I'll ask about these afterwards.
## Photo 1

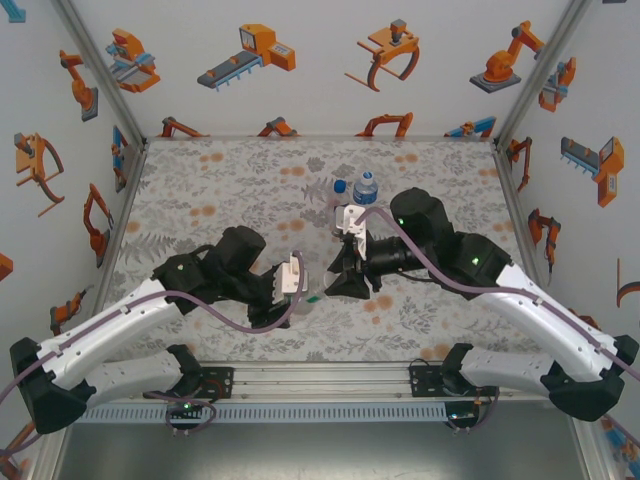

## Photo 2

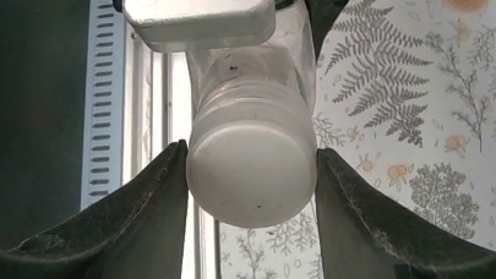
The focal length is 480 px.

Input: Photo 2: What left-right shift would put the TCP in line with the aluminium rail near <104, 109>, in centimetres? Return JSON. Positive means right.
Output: {"right_cm": -16}
